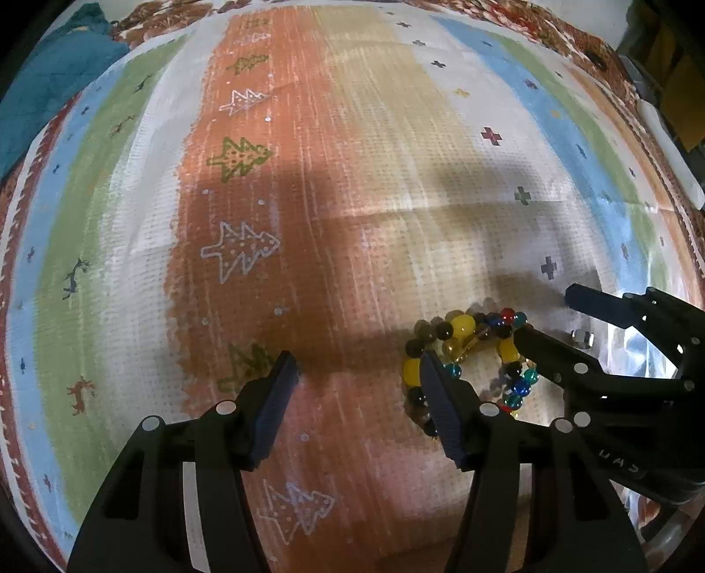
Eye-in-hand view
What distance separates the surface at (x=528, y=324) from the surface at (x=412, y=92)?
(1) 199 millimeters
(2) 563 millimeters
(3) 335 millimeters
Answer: (1)
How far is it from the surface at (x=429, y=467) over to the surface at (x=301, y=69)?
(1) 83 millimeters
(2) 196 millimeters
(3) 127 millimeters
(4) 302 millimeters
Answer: (4)
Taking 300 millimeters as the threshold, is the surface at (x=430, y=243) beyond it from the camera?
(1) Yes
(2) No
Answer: (2)
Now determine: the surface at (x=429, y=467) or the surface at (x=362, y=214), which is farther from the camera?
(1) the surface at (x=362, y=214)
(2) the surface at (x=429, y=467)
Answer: (1)
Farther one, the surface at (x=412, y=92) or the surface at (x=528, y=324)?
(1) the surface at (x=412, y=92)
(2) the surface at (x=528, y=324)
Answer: (1)
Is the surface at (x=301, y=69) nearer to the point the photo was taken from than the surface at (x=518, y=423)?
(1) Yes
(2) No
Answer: (2)
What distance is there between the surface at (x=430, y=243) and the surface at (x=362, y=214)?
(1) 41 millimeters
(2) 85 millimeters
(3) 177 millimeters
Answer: (1)
